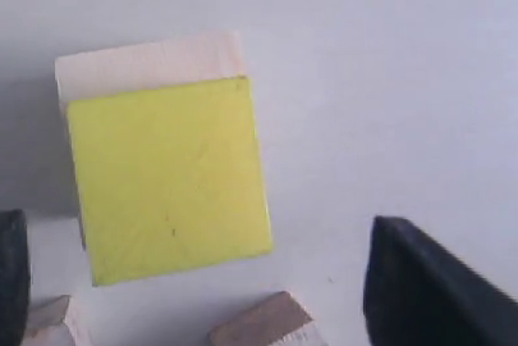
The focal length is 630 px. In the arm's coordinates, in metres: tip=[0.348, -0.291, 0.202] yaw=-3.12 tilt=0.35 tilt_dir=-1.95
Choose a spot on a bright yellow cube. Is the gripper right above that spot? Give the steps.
Bright yellow cube: pixel (168, 158)
Where the gripper would land: (166, 181)
Error right in the picture ≈ 0.001 m
Error up in the picture ≈ 0.007 m
Picture right, in the arm's axes = (cos(yaw), sin(yaw)) = (cos(-3.12), sin(-3.12)) = (-1.000, -0.022)
Picture up, in the arm's axes = (-sin(yaw), cos(yaw)) = (0.022, -1.000)
Move = error right × picture right + error up × picture up = 0.001 × (-1.000, -0.022) + 0.007 × (0.022, -1.000) = (-0.001, -0.007) m
Target = tip + move = (0.348, -0.291) + (-0.001, -0.007) = (0.347, -0.298) m
Length of the move = √((-0.001)² + (-0.007)²) = 0.007 m
Lined up (within 0.02 m)? 0.007 < 0.02, so yes
